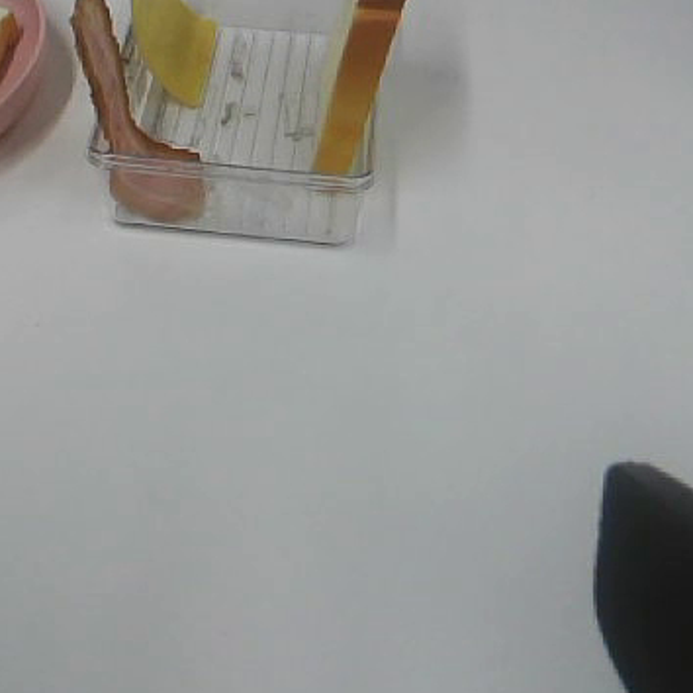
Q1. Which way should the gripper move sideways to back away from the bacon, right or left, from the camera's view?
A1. Right

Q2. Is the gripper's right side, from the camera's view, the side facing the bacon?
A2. No

